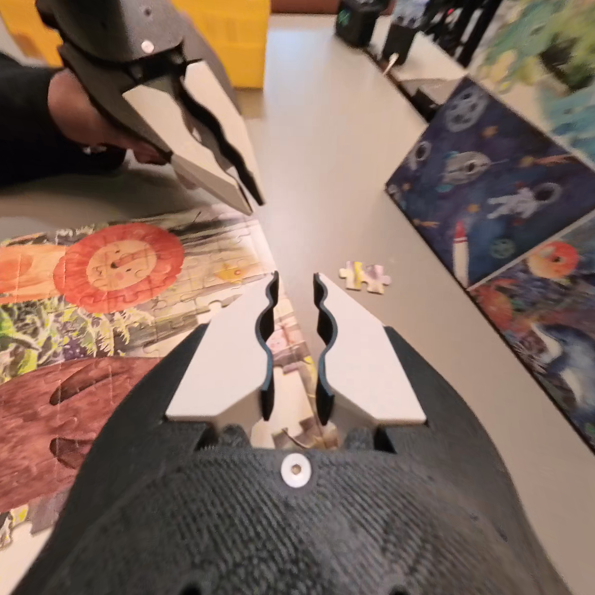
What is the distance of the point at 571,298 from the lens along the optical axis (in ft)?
0.59

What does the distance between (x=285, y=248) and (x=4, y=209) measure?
26.0cm

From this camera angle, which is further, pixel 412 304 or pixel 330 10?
pixel 330 10

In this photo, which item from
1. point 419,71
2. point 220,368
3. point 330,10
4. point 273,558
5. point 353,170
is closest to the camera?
point 273,558

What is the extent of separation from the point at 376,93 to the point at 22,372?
543mm

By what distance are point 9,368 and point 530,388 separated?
387 mm

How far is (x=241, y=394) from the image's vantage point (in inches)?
2.70

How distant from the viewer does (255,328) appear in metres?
0.09

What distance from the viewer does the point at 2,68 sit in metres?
0.19

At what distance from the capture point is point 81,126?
0.639 ft

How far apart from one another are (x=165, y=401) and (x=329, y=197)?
0.27 meters

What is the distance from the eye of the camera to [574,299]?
179 mm

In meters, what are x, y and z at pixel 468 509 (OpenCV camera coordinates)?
(0.031, 0.038, 0.045)

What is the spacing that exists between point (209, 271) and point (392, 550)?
214mm

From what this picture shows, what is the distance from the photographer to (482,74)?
0.20m

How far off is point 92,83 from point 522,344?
0.35 m

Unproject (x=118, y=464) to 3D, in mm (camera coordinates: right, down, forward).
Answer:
(-39, 36, 54)

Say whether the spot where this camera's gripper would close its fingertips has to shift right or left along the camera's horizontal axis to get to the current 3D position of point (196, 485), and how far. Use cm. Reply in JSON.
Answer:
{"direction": "left", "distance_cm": 1.9}

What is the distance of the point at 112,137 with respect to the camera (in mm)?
193

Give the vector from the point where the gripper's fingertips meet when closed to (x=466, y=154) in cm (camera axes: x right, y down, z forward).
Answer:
(14.9, -11.2, 6.7)

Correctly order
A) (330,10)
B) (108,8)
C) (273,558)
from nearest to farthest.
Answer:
(273,558), (108,8), (330,10)

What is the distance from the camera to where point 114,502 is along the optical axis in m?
0.05

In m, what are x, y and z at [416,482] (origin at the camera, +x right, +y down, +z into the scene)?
(0.023, 0.036, 0.048)

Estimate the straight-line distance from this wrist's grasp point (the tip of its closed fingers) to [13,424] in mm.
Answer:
201

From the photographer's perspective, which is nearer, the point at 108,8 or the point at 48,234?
the point at 108,8

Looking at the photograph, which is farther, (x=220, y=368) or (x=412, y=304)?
(x=412, y=304)

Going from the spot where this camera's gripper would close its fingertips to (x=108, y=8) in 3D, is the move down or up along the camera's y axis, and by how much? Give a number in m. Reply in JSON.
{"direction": "up", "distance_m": 0.156}
